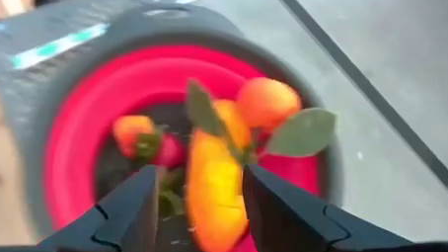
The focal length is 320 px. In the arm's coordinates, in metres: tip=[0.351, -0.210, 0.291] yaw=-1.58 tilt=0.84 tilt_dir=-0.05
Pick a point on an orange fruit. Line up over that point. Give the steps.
Orange fruit: at (267, 100)
Going straight down, the gripper lands at: (182, 240)
Gap right in the picture ≈ 0.053 m
Gap up in the picture ≈ 0.079 m
Picture right, in the arm's axes = (cos(yaw), sin(yaw)) = (cos(-1.58), sin(-1.58)) = (-0.009, -1.000)
Picture up, in the arm's axes = (-sin(yaw), cos(yaw)) = (1.000, -0.009)
Move = gap right × picture right + gap up × picture up = 0.053 × (-0.009, -1.000) + 0.079 × (1.000, -0.009) = (0.079, -0.054) m
New position = tip + move = (0.351, -0.210) + (0.079, -0.054) = (0.430, -0.264) m
Distance to move = √(0.079² + (-0.054)²) = 0.096 m
Already lined up (within 0.02 m)? 0.096 ≥ 0.02, so no
